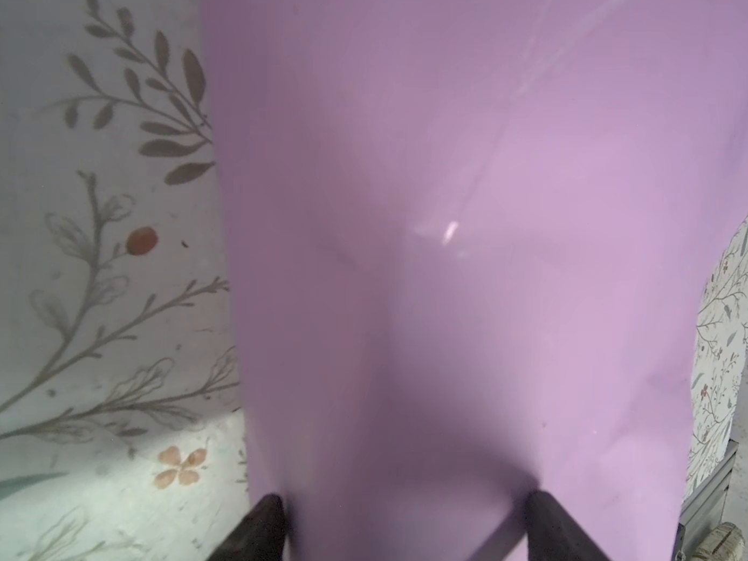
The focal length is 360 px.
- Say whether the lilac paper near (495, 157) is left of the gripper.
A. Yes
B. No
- B
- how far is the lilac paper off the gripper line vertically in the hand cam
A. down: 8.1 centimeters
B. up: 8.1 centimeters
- B
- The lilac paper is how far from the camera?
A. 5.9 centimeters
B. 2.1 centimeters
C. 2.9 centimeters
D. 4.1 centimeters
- A
